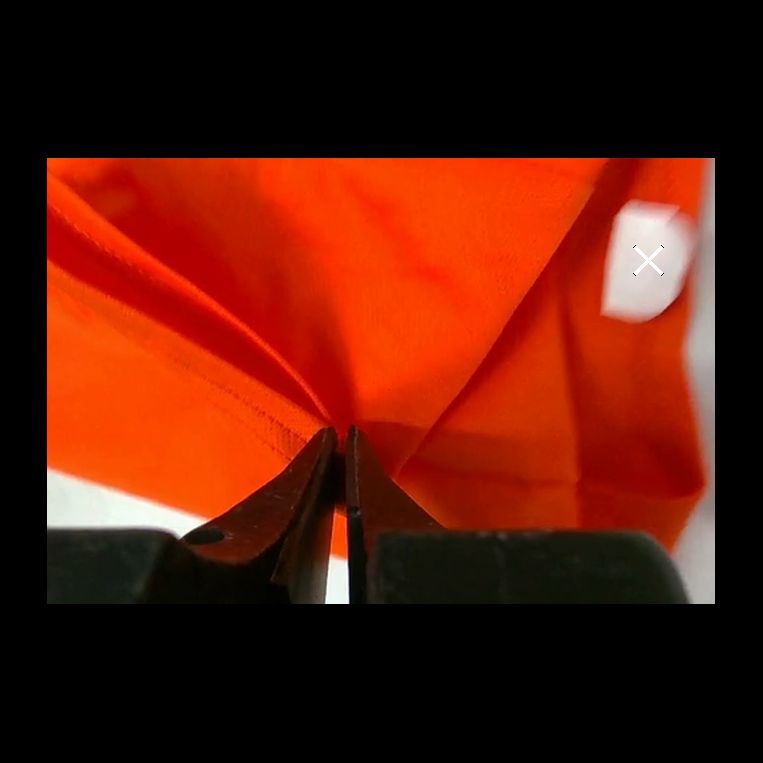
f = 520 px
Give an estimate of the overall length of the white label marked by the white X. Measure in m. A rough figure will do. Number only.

0.03

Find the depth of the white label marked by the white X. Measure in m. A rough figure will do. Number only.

0.13

